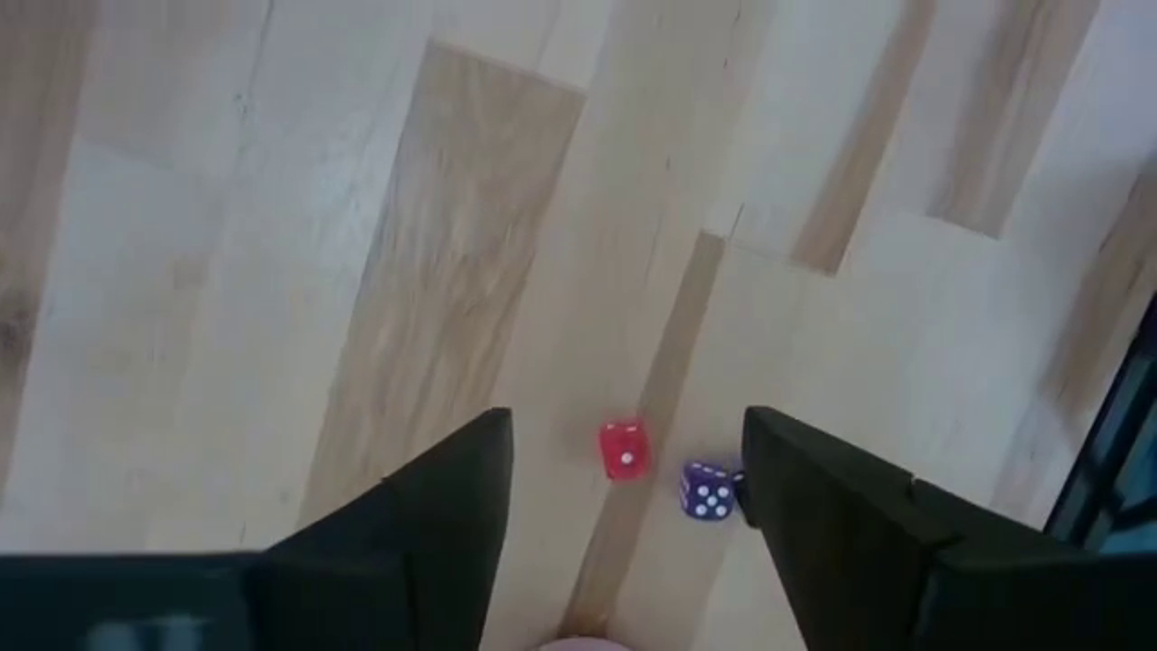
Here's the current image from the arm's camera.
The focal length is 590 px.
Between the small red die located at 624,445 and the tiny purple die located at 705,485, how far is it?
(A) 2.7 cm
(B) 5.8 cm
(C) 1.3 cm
(A) 2.7 cm
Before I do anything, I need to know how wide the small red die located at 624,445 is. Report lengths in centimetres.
1.3 cm
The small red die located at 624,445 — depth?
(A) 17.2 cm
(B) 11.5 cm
(A) 17.2 cm
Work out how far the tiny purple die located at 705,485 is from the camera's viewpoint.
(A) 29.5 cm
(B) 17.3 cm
(B) 17.3 cm
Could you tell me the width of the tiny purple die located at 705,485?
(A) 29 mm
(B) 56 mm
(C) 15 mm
(C) 15 mm
